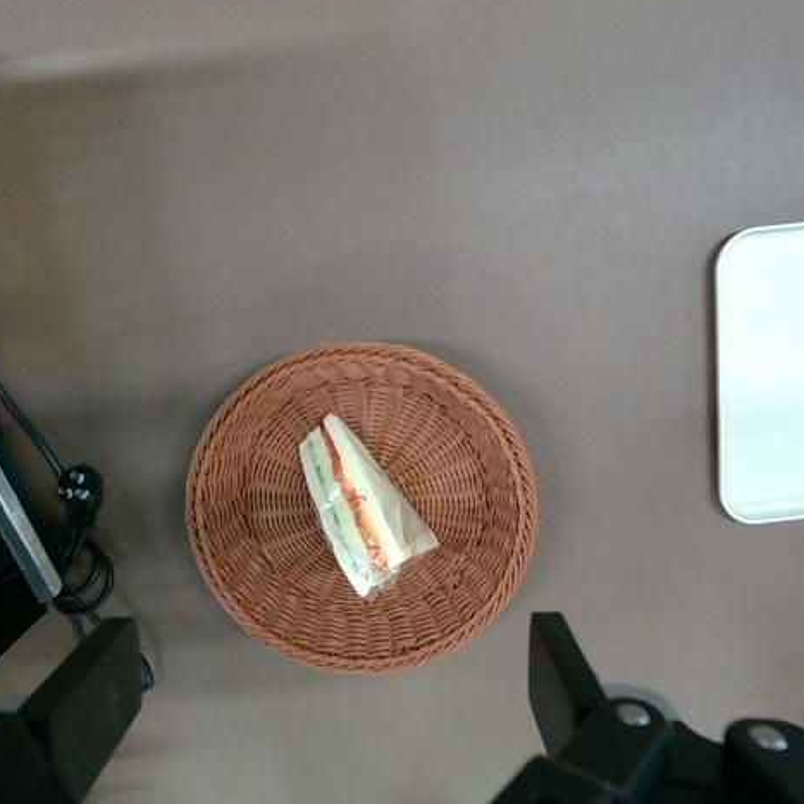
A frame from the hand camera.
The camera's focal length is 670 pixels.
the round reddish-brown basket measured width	0.289 m
